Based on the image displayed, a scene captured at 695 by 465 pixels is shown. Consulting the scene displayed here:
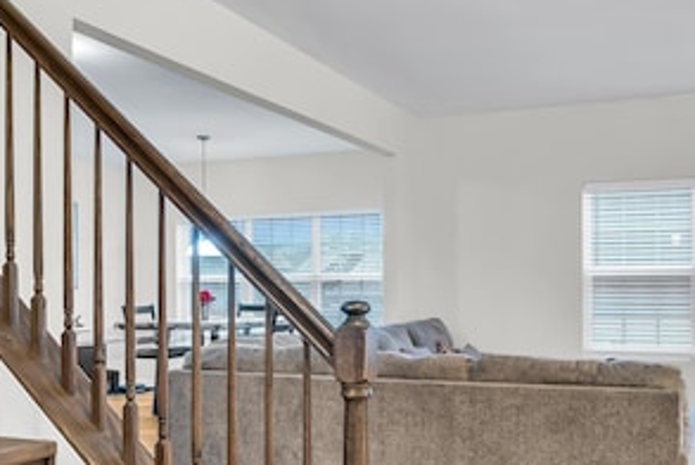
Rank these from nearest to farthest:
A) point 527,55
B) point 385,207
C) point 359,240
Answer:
1. point 527,55
2. point 385,207
3. point 359,240

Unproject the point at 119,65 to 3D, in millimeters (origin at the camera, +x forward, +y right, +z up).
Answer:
(5382, -1446, 1049)

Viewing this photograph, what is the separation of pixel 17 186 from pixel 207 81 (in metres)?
1.44

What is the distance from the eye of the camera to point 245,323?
7.37m

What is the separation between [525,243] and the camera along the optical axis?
6645mm

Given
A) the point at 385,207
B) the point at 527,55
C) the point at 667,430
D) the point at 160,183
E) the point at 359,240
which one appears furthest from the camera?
the point at 359,240

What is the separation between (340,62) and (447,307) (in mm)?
2393

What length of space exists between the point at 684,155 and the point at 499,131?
4.86ft

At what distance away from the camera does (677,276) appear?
20.2 ft

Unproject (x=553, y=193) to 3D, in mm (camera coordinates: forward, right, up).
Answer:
(6574, 1695, 308)

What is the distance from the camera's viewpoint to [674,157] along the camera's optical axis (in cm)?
619

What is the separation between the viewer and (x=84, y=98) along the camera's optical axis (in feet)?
6.83

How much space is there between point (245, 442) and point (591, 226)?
3885 mm

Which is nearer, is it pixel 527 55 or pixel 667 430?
pixel 667 430

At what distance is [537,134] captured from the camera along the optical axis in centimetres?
667

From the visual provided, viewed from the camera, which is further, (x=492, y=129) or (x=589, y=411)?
(x=492, y=129)

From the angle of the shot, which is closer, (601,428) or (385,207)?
(601,428)

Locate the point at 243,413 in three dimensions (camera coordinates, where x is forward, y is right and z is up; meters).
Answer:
(3.59, -0.47, -0.82)

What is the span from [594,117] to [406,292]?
6.78 feet

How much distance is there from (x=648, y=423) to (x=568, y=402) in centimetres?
30

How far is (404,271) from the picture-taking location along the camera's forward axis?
675 centimetres

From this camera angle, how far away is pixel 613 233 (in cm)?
640

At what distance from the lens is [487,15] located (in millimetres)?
4509
